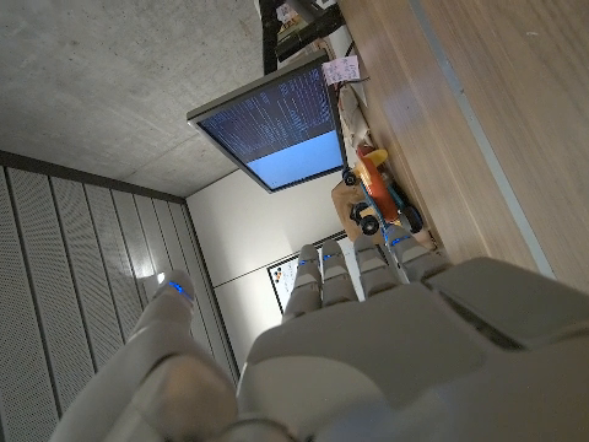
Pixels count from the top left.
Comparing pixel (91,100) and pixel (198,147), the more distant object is pixel (198,147).
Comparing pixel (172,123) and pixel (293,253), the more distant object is pixel (293,253).
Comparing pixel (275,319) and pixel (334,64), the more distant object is pixel (275,319).
